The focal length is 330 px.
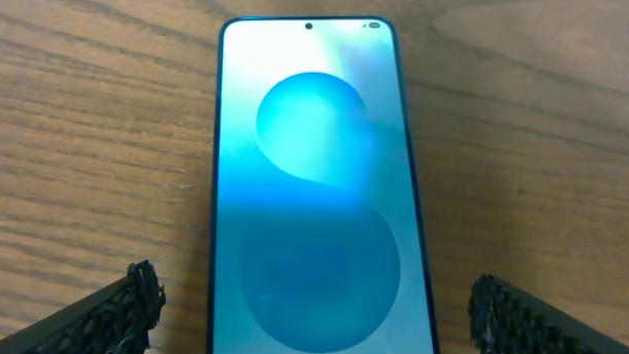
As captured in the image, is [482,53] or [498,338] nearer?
[498,338]

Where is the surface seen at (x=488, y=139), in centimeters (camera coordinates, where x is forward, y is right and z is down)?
(13.8, 7.3, -1.6)

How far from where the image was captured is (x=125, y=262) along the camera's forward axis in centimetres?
11.6

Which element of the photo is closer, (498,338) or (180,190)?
(498,338)

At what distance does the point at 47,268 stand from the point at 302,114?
10.4 centimetres

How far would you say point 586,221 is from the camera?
130 millimetres

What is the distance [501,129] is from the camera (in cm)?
14.0

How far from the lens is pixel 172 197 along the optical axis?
124 millimetres

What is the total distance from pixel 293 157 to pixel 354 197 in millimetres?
26

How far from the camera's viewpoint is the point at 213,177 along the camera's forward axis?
119mm

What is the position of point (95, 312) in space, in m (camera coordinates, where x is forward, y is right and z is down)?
(0.074, -0.049, 0.030)

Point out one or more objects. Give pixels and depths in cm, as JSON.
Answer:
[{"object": "phone", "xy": [313, 177], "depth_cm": 11.7}]

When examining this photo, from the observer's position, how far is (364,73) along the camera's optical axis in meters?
0.131

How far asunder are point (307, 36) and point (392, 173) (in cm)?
6.6

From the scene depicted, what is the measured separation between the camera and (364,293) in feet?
0.350

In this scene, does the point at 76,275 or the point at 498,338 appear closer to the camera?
the point at 498,338

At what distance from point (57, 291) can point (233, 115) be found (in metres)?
0.085

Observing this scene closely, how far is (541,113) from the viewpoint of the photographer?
0.144 metres
